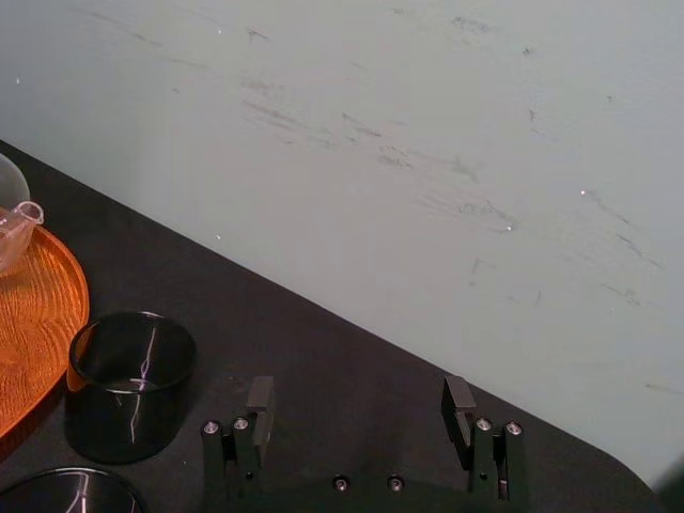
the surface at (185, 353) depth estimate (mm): 256
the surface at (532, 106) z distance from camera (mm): 340
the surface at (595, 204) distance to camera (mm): 351
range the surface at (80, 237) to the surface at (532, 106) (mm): 426
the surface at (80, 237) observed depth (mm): 404
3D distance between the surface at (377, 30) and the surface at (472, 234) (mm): 197
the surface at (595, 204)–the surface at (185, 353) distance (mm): 339
